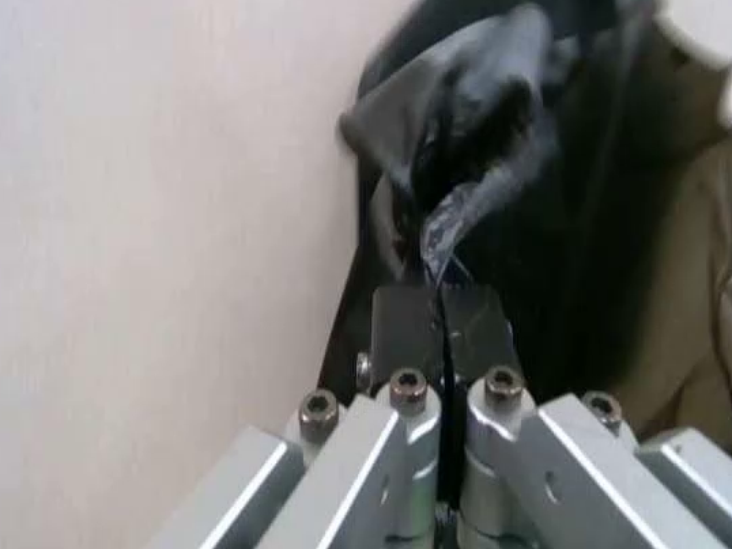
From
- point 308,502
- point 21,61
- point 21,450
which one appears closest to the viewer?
point 308,502

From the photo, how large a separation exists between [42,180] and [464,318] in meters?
0.34

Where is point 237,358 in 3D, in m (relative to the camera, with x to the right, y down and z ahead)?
(-0.111, 0.055, 0.390)

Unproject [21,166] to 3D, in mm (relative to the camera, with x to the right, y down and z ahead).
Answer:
(-244, -58, 322)

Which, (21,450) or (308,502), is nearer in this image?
(308,502)

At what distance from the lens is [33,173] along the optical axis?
325mm

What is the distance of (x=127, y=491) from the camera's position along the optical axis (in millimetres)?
439

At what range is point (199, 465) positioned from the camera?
0.44m

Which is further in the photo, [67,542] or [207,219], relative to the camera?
[67,542]

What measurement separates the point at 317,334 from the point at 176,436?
152 mm

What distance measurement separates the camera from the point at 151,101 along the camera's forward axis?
323 mm

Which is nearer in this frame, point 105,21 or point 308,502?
point 308,502

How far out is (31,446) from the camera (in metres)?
0.40

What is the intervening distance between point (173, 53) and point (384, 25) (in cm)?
15.4

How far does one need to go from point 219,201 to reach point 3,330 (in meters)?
0.19

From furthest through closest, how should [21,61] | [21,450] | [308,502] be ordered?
[21,450]
[21,61]
[308,502]

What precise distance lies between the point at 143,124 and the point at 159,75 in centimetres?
3.0

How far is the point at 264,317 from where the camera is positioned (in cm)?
38.2

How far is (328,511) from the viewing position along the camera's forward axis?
64 mm

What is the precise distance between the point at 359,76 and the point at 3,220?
0.28 meters

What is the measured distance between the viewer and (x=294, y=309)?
1.283ft

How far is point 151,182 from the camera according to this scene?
34.3cm

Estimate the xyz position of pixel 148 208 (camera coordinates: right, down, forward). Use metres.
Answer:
(-0.168, -0.039, 0.350)
